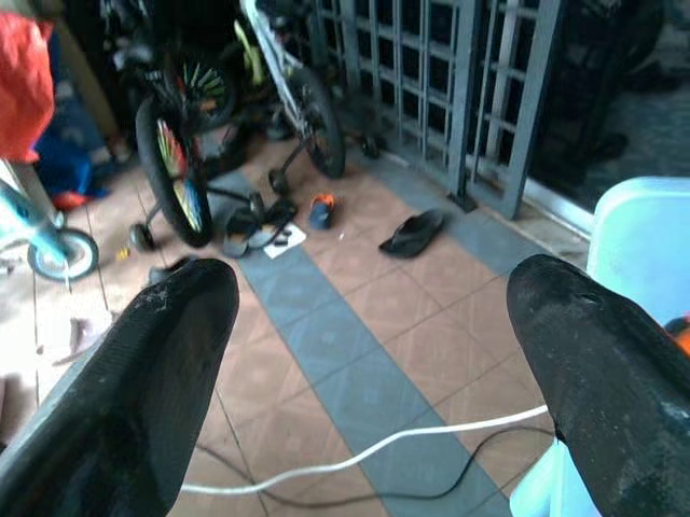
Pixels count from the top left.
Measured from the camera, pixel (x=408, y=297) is 1077 mm away.
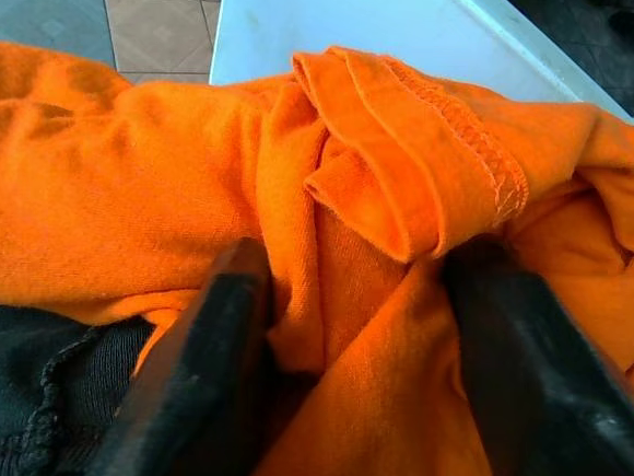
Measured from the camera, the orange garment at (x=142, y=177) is 101 mm away.
